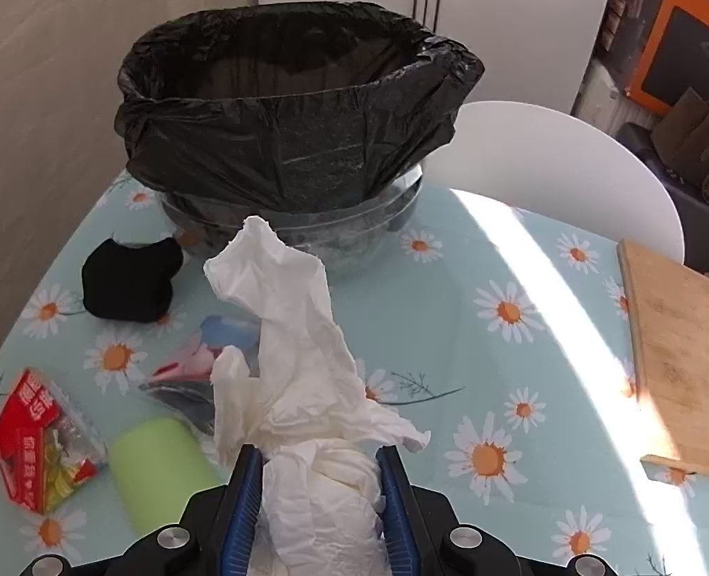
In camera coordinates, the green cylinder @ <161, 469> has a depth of 23 centimeters.
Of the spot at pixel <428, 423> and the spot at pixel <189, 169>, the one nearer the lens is the spot at pixel <189, 169>.
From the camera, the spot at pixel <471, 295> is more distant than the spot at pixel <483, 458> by 9 centimeters.
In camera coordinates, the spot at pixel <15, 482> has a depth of 22 centimeters.
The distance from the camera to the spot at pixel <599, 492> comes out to 27 centimeters.
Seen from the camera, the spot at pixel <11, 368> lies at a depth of 29 centimeters.
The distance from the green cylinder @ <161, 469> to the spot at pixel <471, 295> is 29 centimeters.
